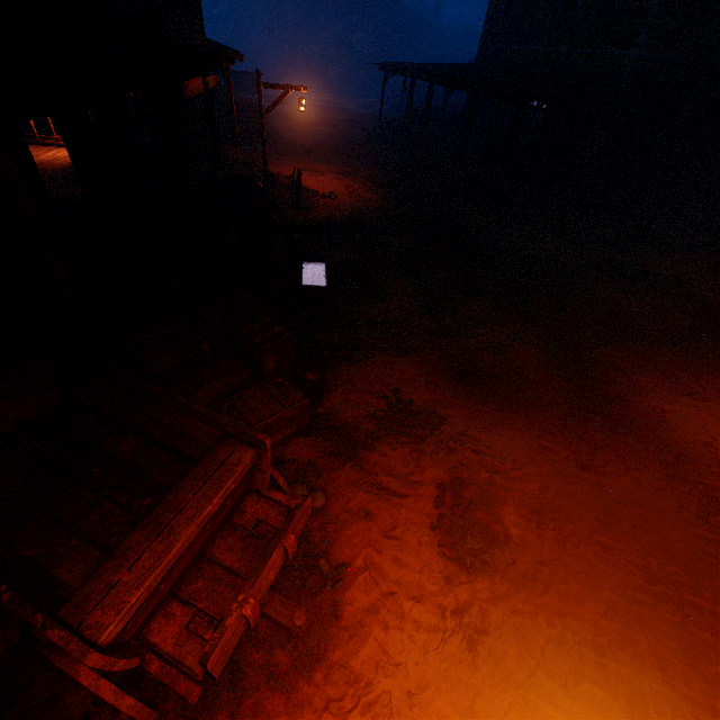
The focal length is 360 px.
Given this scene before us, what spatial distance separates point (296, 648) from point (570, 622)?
9.03 feet

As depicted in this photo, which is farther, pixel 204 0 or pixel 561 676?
pixel 204 0

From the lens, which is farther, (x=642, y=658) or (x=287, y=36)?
(x=287, y=36)

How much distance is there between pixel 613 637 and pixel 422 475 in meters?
2.42

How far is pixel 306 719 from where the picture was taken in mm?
2941

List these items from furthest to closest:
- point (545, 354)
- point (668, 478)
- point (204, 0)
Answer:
point (204, 0) > point (545, 354) > point (668, 478)

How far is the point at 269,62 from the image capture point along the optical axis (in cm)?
4669

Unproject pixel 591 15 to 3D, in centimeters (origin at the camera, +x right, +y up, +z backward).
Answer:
(831, 1239, -1294)

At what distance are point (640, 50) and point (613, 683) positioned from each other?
55.2ft

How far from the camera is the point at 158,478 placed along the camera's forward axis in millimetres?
3361

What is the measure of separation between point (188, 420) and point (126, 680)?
216cm

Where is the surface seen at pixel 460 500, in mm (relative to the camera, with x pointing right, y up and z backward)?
(1266, -1761, -4527)

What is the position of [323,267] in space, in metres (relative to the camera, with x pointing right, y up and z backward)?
(-0.86, 2.19, -8.49)

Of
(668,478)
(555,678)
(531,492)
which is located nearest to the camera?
(555,678)

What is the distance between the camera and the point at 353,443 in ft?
16.5

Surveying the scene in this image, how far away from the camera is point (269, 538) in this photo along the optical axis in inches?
120

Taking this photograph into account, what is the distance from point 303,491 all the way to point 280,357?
1895 millimetres

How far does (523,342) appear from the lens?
7395 millimetres

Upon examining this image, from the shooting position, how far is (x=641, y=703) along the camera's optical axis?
325 centimetres

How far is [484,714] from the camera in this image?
10.1 feet

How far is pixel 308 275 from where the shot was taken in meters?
8.55

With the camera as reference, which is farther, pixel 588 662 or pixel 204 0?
pixel 204 0

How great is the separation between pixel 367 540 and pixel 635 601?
9.66 ft
